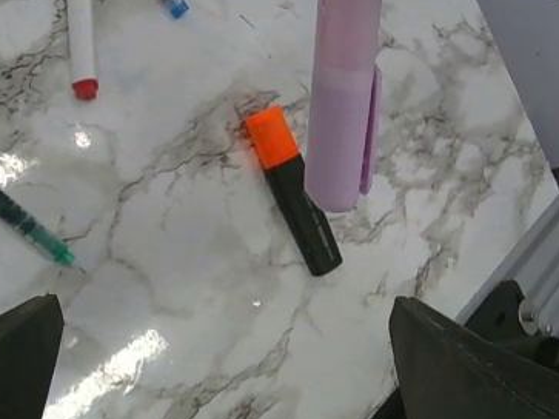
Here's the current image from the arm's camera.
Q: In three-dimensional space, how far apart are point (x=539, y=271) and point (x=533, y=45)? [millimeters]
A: 229 millimeters.
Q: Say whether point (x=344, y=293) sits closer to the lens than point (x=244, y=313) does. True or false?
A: False.
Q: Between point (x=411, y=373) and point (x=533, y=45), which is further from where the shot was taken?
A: Point (x=533, y=45).
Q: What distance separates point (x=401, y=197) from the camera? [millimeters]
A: 445 millimeters.
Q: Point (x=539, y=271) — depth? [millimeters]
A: 548 millimeters.
